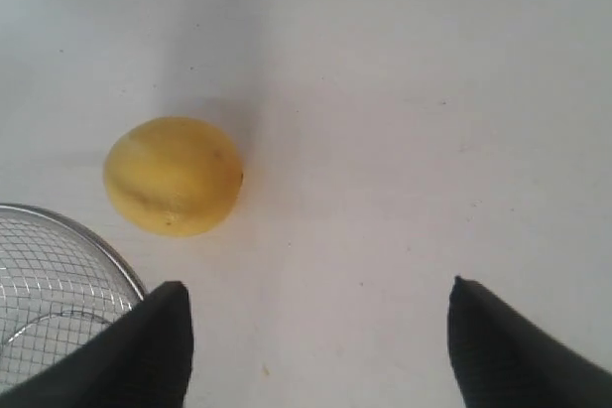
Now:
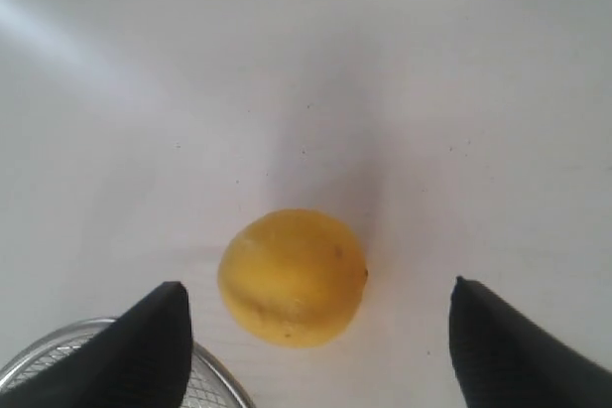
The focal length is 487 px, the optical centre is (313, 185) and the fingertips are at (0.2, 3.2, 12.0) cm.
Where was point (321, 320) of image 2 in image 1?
[200, 211]
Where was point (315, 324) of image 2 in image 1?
[195, 214]
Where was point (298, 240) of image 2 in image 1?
[181, 142]
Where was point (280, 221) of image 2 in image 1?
[165, 126]
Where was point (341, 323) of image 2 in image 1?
[218, 216]
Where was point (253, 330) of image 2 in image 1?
[137, 220]
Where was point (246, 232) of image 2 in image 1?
[131, 134]
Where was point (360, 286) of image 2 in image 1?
[236, 186]
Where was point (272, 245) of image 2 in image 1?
[156, 146]
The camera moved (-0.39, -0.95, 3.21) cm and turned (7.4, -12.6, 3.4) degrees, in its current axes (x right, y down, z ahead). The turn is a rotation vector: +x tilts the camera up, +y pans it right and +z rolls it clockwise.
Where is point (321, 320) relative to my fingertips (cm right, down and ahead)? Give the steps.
Same point in image 1: (200, 211)
Lens distortion: small
Corrected for the turn = (200, 211) rotated by (-7.4, 12.6, -3.4) degrees = (312, 277)
Shift in y = 277 - 320 = -43 px
Pixels from centre = 277 - 185 = 92 px
Depth = (focal length * move down - pixels from centre * move ahead) / shift = (487 * (-0.95) - 92 * 3.21) / (-43) = (-462.65 - 295.32) / (-43) = -757.97 / (-43) = 17.6 cm
Right of the camera = (x - centre x) * depth / focal length = (321 - 313) * 17.6 / 487 = 0.3 cm
Down from the camera = (y - centre y) * depth / focal length = (320 - 185) * 17.6 / 487 = 4.9 cm
From the fingertips = (right, down, depth) - fingertips = (0.3, 4.9, 17.6) - (0.2, 3.2, 12.0) = (0.1, 1.7, 5.6) cm
Between the fingers? no
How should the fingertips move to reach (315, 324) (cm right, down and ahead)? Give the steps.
Same point in image 1: (195, 214)
Lens distortion: small
Corrected for the turn = (195, 214) rotated by (-7.4, 12.6, -3.4) degrees = (307, 280)
Shift in y = 280 - 324 = -44 px
Pixels from centre = 280 - 185 = 95 px
Depth = (focal length * move down - pixels from centre * move ahead) / shift = (487 * (-0.95) - 95 * 3.21) / (-44) = (-462.65 - 304.95) / (-44) = -767.6 / (-44) = 17.4 cm
Right of the camera = (x - centre x) * depth / focal length = (315 - 313) * 17.4 / 487 = 0.1 cm
Down from the camera = (y - centre y) * depth / focal length = (324 - 185) * 17.4 / 487 = 5.0 cm
From the fingertips = (right, down, depth) - fingertips = (0.1, 5.0, 17.4) - (0.2, 3.2, 12.0) = (-0.1, 1.8, 5.4) cm
Between the fingers? no
